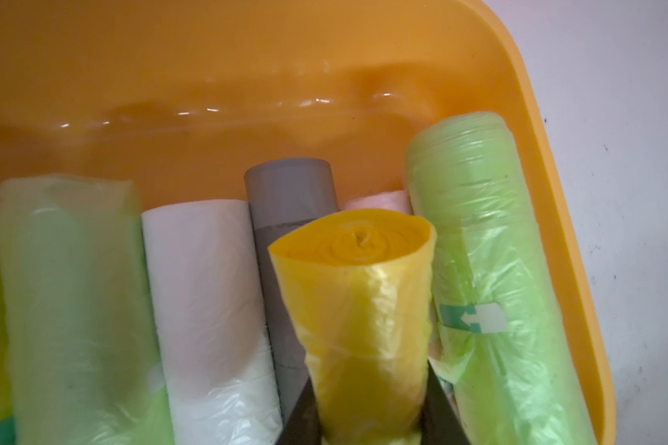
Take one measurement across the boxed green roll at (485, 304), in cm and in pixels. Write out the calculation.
Real span: about 4.5 cm
Edges: (439, 317), (552, 286)
Span in pixels = sqrt((552 - 439)^2 + (317 - 286)^2) = 117 px
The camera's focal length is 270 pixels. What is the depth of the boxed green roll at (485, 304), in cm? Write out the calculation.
Depth = focal length * real span / span in pixels = 270 * 4.5 / 117 = 10.4 cm
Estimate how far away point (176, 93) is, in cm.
14.3
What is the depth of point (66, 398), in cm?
9.4
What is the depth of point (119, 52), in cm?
11.7
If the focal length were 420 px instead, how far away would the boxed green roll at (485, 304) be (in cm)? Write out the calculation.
Depth = focal length * real span / span in pixels = 420 * 4.5 / 117 = 16.2 cm
